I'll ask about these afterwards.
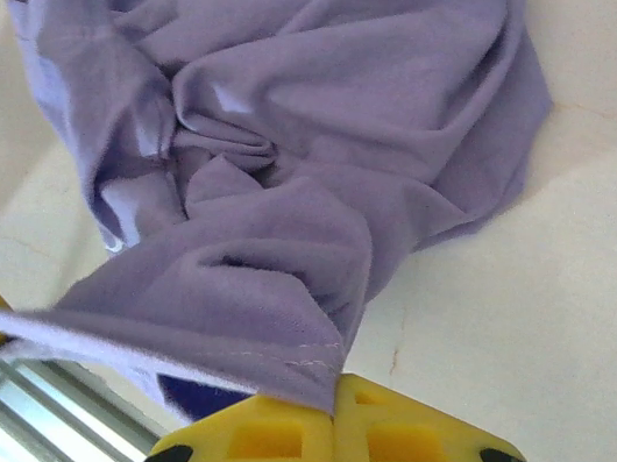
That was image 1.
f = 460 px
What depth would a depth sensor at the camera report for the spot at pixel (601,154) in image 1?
20.0 centimetres.

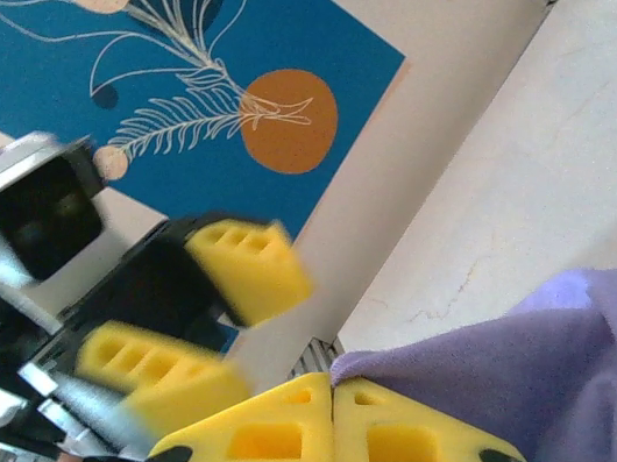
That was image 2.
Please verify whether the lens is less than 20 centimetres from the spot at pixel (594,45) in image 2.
Nope.

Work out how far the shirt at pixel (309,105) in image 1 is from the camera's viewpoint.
19.4 centimetres.

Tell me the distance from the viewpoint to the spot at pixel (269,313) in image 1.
10.2 centimetres.

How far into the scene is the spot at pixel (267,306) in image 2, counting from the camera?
21.4 centimetres.

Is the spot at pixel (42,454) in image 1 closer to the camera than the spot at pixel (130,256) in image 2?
Nope.

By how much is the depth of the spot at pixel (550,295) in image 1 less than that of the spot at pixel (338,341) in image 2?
55.4 centimetres.

